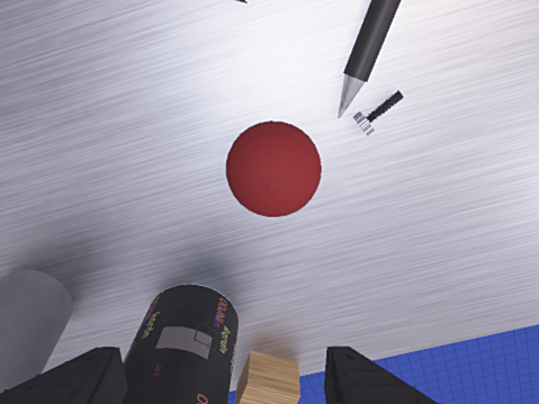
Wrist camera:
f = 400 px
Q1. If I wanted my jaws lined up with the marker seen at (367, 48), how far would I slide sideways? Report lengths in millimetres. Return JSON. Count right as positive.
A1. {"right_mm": 62}

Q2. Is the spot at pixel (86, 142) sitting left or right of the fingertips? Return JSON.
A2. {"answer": "left"}

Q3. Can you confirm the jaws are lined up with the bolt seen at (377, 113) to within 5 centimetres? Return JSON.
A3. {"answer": false}

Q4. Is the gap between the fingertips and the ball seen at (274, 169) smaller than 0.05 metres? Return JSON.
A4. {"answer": false}

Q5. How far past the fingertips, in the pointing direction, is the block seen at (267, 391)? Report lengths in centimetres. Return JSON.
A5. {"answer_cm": 12.3}

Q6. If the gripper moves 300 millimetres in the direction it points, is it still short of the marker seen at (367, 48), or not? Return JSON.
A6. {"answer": false}

